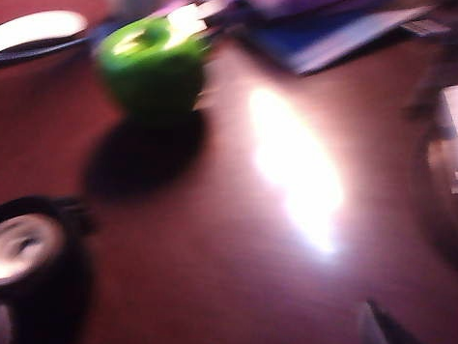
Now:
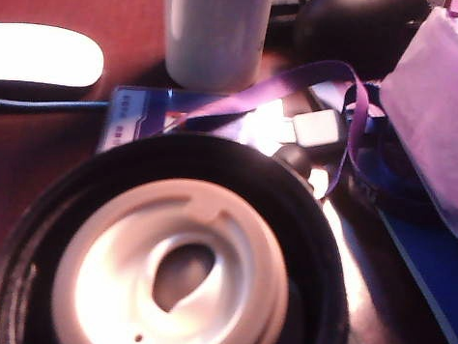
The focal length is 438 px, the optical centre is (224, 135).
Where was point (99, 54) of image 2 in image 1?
[72, 20]
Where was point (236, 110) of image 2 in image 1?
[159, 17]
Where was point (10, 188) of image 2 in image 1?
[53, 82]
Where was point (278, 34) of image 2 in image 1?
out of view
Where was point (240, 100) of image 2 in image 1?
[158, 12]
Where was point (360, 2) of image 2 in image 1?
out of view
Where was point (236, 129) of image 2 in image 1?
hidden
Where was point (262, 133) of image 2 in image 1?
[177, 22]
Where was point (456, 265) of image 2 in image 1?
[283, 33]
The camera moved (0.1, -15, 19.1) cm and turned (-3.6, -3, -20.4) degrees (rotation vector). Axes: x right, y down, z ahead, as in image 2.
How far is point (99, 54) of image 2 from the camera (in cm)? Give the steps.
In image 1: (72, 20)
Lens distortion: small
With the camera's turn undone = (72, 20) rotated by (3.6, 3, 20.4) degrees = (148, -50)
Parallax in y = -50 - 54 = -104 px
Pixels from centre = -50 - 135 = -185 px
Depth = (focal length * move down - pixels from centre * move ahead) / parallax = (438 * (-15) - (-185) * 19.1) / (-104) = (-6570 - (-3533.5)) / (-104) = -3036.5 / (-104) = 29.2 cm
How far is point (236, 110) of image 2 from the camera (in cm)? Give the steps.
In image 1: (159, 17)
Lens distortion: small
With the camera's turn undone = (159, 17) rotated by (3.6, 3, 20.4) degrees = (231, -24)
Parallax in y = -24 - 110 = -134 px
Pixels from centre = -24 - 135 = -159 px
Depth = (focal length * move down - pixels from centre * move ahead) / parallax = (438 * (-15) - (-159) * 19.1) / (-134) = (-6570 - (-3036.9)) / (-134) = -3533.1 / (-134) = 26.4 cm
